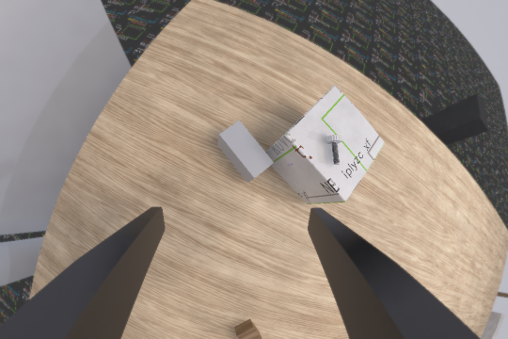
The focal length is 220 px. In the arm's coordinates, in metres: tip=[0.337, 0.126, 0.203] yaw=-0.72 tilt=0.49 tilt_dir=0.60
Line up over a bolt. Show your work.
Bolt: at (334, 148)
Spot straight below the gripper: (221, 212)
Error right in the picture ≈ 0.094 m
Error up in the picture ≈ 0.058 m
Picture right, in the arm's axes = (cos(yaw), sin(yaw)) = (cos(-0.72), sin(-0.72)) = (0.752, -0.659)
Picture up, in the arm's axes = (-sin(yaw), cos(yaw)) = (0.659, 0.752)
Move = error right * picture right + error up * picture up = 0.094 * (0.752, -0.659) + 0.058 * (0.659, 0.752) = (0.109, -0.018) m
Target = tip + move = (0.337, 0.126) + (0.109, -0.018) = (0.446, 0.108) m
Length of the move = sqrt(0.109^2 + (-0.018)^2) = 0.110 m
Lined up before moving (within 0.02 m)? 0.110 >= 0.02, so no
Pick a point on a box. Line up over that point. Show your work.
Box: at (315, 156)
Spot straight below the gripper: (221, 212)
Error right in the picture ≈ 0.078 m
Error up in the picture ≈ 0.050 m
Picture right, in the arm's axes = (cos(yaw), sin(yaw)) = (cos(-0.72), sin(-0.72)) = (0.752, -0.659)
Picture up, in the arm's axes = (-sin(yaw), cos(yaw)) = (0.659, 0.752)
Move = error right * picture right + error up * picture up = 0.078 * (0.752, -0.659) + 0.050 * (0.659, 0.752) = (0.092, -0.014) m
Target = tip + move = (0.337, 0.126) + (0.092, -0.014) = (0.429, 0.112) m
Length of the move = sqrt(0.092^2 + (-0.014)^2) = 0.093 m
Lined up before moving (within 0.02 m)? 0.093 >= 0.02, so no
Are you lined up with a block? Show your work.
Block: at (244, 151)
Spot straight below the gripper: (221, 212)
Error right in the picture ≈ 0.021 m
Error up in the picture ≈ 0.065 m
Picture right, in the arm's axes = (cos(yaw), sin(yaw)) = (cos(-0.72), sin(-0.72)) = (0.752, -0.659)
Picture up, in the arm's axes = (-sin(yaw), cos(yaw)) = (0.659, 0.752)
Move = error right * picture right + error up * picture up = 0.021 * (0.752, -0.659) + 0.065 * (0.659, 0.752) = (0.059, 0.035) m
Target = tip + move = (0.337, 0.126) + (0.059, 0.035) = (0.396, 0.161) m
Length of the move = sqrt(0.059^2 + 0.035^2) = 0.069 m
Lined up (within 0.02 m)? 0.069 >= 0.02, so no
